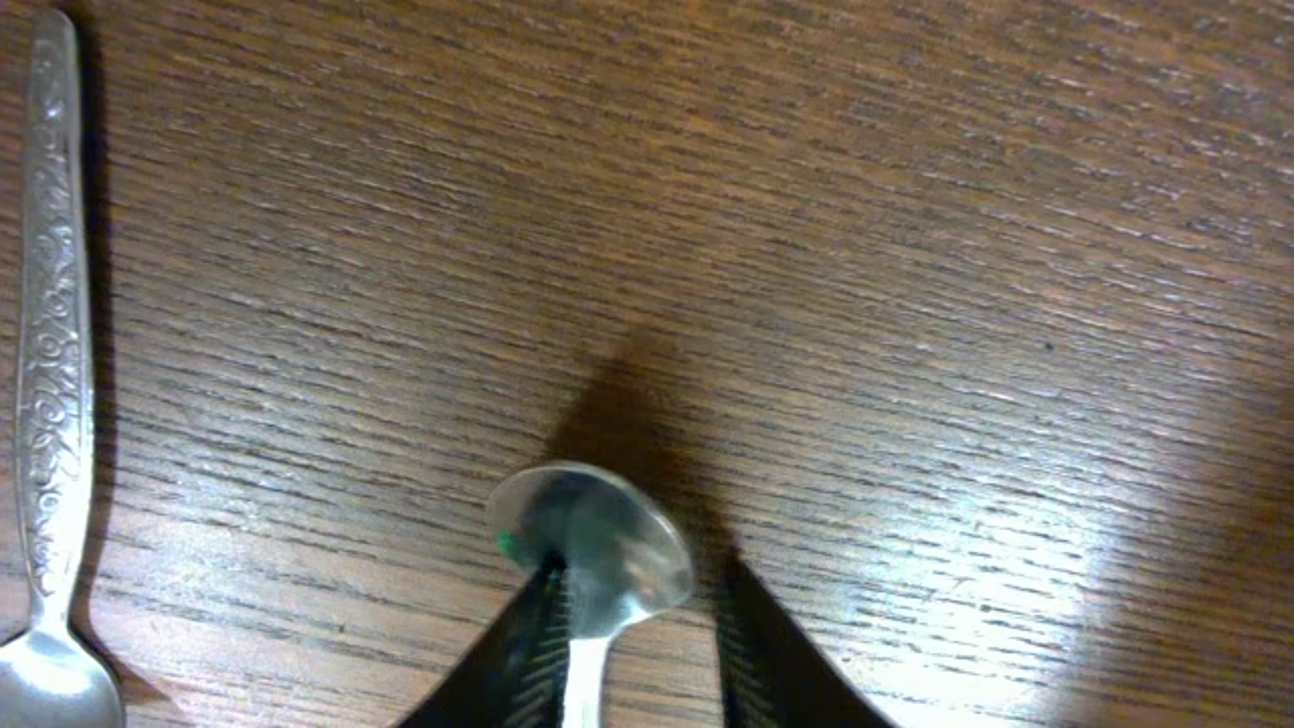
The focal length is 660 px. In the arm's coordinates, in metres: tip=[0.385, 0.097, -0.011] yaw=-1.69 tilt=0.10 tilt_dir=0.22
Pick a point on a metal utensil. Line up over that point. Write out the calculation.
Metal utensil: at (55, 680)
Going straight down, the gripper lands at: (643, 597)
Gap right in the picture ≈ -0.091 m
Gap up in the picture ≈ -0.017 m
Picture right, in the arm's axes = (cos(yaw), sin(yaw)) = (cos(-1.69), sin(-1.69)) = (-0.119, -0.993)
Picture up, in the arm's axes = (-sin(yaw), cos(yaw)) = (0.993, -0.119)
Move = gap right · picture right + gap up · picture up = -0.091 · (-0.119, -0.993) + (-0.017) · (0.993, -0.119) = (-0.006, 0.092) m
Target = tip + move = (0.385, 0.097) + (-0.006, 0.092) = (0.379, 0.189) m
Length of the move = √((-0.006)² + 0.092²) = 0.092 m
Lined up before the move (within 0.02 m)? 0.092 ≥ 0.02, so no
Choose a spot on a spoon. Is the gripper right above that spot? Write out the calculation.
Spoon: at (569, 508)
Going straight down, the gripper lands at: (643, 597)
Gap right in the picture ≈ -0.010 m
Gap up in the picture ≈ 0.016 m
Picture right, in the arm's axes = (cos(yaw), sin(yaw)) = (cos(-1.69), sin(-1.69)) = (-0.119, -0.993)
Picture up, in the arm's axes = (-sin(yaw), cos(yaw)) = (0.993, -0.119)
Move = gap right · picture right + gap up · picture up = -0.010 · (-0.119, -0.993) + 0.016 · (0.993, -0.119) = (0.017, 0.008) m
Target = tip + move = (0.385, 0.097) + (0.017, 0.008) = (0.402, 0.105) m
Length of the move = √(0.017² + 0.008²) = 0.019 m
Lined up (within 0.02 m)? 0.019 < 0.02, so yes
